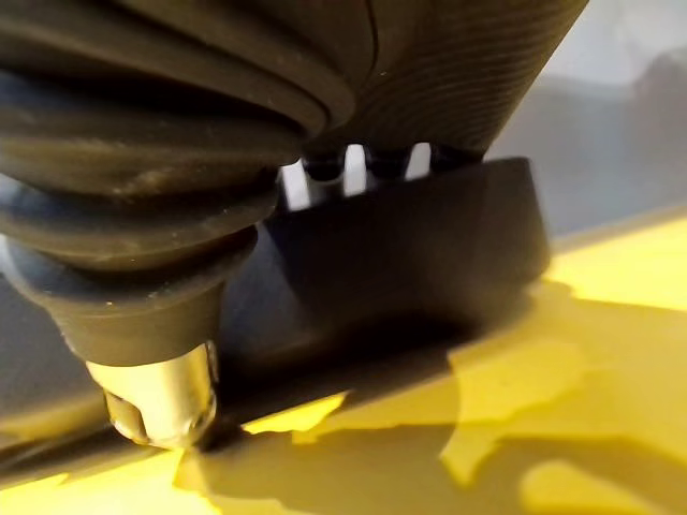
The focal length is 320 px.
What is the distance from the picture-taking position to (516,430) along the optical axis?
10.1cm

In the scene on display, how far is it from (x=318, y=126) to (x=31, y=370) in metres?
0.113

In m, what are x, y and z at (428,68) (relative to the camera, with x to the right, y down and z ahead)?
(0.019, -0.041, 0.065)

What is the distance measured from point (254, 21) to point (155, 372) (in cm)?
6.4

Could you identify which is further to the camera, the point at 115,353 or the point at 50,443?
the point at 50,443

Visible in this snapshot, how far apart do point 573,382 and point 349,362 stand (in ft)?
0.249

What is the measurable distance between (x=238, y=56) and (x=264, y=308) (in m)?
0.066

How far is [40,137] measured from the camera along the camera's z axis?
0.037 m

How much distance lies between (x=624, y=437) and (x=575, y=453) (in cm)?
1.5

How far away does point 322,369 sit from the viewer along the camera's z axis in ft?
0.330

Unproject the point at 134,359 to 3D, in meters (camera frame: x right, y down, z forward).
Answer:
(-0.039, 0.017, 0.062)

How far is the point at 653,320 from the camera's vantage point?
11.6 cm

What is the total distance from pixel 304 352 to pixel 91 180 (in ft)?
0.224

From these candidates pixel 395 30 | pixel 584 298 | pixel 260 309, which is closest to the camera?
pixel 395 30

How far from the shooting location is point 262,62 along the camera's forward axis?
4.4 cm

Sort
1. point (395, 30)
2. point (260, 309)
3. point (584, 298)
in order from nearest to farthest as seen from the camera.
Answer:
point (395, 30)
point (260, 309)
point (584, 298)

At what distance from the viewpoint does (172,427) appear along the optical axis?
0.266 ft

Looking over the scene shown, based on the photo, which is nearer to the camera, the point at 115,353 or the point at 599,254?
the point at 115,353

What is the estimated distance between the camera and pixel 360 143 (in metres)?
0.096

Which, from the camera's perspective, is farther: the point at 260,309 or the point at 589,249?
the point at 589,249

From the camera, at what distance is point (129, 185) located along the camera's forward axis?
1.79 inches

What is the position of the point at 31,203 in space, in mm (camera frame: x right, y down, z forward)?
(-44, -10, 46)

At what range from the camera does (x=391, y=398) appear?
10.4cm
